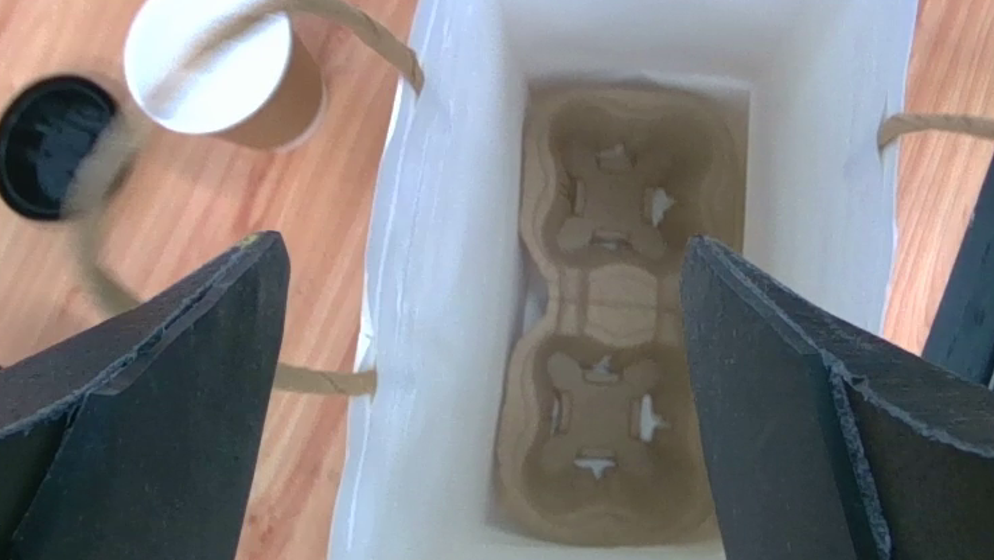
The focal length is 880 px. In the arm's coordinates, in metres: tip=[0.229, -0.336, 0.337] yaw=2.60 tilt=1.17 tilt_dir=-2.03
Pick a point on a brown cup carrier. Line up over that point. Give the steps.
Brown cup carrier: at (624, 306)
Going straight down, the gripper lands at: (600, 357)
Offset right in the picture: about 0.012 m
Offset up in the picture: about 0.024 m
Picture right, in the arm's axes = (cos(yaw), sin(yaw)) = (cos(2.60), sin(2.60)) = (-0.857, 0.516)
Picture up, in the arm's axes = (-sin(yaw), cos(yaw)) = (-0.516, -0.857)
Move = offset right * picture right + offset up * picture up = 0.012 * (-0.857, 0.516) + 0.024 * (-0.516, -0.857) = (-0.023, -0.014) m
New position = tip + move = (0.229, -0.336) + (-0.023, -0.014) = (0.206, -0.350) m
Distance to move = sqrt((-0.023)^2 + (-0.014)^2) = 0.027 m
Lined up to begin with (within 0.02 m)? 0.027 >= 0.02, so no
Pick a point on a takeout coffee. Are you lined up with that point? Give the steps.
Takeout coffee: at (281, 96)
Going straight down, the gripper lands at: (600, 357)
Offset right in the picture: about -0.154 m
Offset up in the picture: about 0.128 m
Picture right, in the arm's axes = (cos(yaw), sin(yaw)) = (cos(2.60), sin(2.60)) = (-0.857, 0.516)
Picture up, in the arm's axes = (-sin(yaw), cos(yaw)) = (-0.516, -0.857)
Move = offset right * picture right + offset up * picture up = -0.154 * (-0.857, 0.516) + 0.128 * (-0.516, -0.857) = (0.066, -0.189) m
New position = tip + move = (0.229, -0.336) + (0.066, -0.189) = (0.295, -0.525) m
Distance to move = sqrt(0.066^2 + (-0.189)^2) = 0.200 m
Lined up (within 0.02 m)? 0.200 >= 0.02, so no
